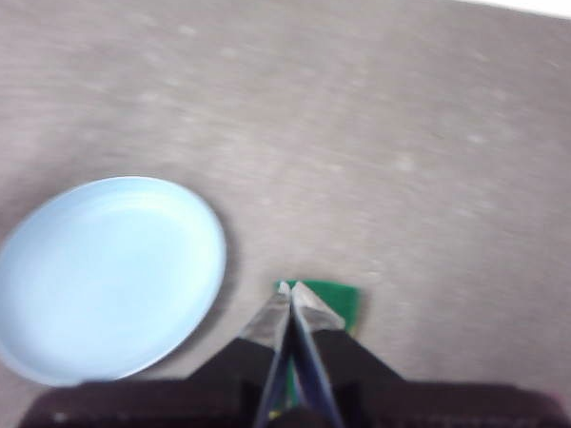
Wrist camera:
- Not the pixel distance, the real one: how far is the spot at pixel (559, 304) from the spot at pixel (90, 357)? (Unit: cm) Just the number.
= 38.3
- Not the pixel distance, the real one: how far is the spot at pixel (91, 132) from the spot at pixel (295, 277)? (Unit: cm) Just the number.
= 30.4
- Not the pixel distance, the real one: how far is the spot at pixel (48, 316) from the spot at pixel (309, 48)? (Unit: cm) Just the number.
= 44.6
